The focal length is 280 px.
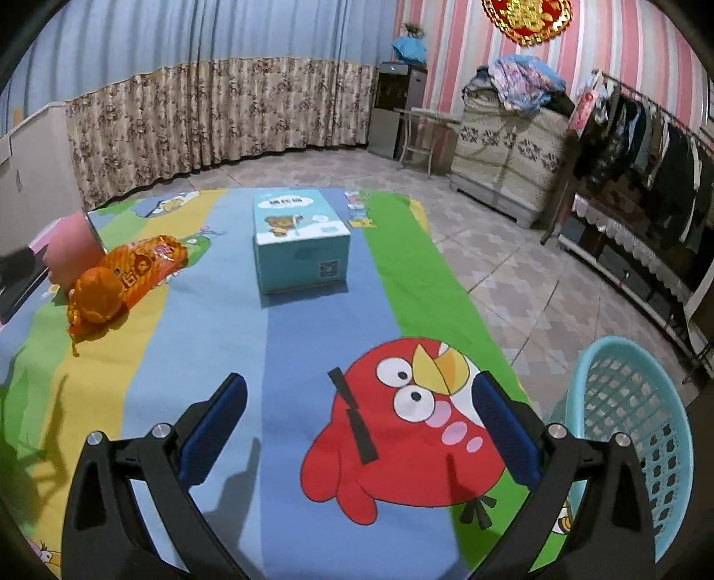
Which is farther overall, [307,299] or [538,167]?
[538,167]

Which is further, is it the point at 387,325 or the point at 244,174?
the point at 244,174

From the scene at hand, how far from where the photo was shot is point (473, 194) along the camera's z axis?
6.017ft

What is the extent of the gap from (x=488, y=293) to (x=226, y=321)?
1054 mm

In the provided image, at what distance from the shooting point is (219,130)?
1.725 meters

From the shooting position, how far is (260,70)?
5.211 ft

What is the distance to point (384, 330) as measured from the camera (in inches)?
7.66

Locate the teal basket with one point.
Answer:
[625,415]

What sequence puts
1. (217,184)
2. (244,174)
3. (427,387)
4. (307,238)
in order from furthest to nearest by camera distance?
1. (244,174)
2. (217,184)
3. (307,238)
4. (427,387)

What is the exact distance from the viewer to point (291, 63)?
1686 millimetres

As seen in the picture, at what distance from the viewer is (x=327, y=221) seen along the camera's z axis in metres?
0.214

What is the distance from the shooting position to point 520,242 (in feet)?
4.753

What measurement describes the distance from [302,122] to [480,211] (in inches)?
68.93

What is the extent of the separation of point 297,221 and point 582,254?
196.7 cm

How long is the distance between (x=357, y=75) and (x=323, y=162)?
1.067m

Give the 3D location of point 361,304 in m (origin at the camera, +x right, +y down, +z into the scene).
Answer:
(0.002, 0.009, 0.212)

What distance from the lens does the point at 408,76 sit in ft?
6.256

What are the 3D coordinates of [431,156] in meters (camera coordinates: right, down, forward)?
(0.619, -1.147, 2.054)
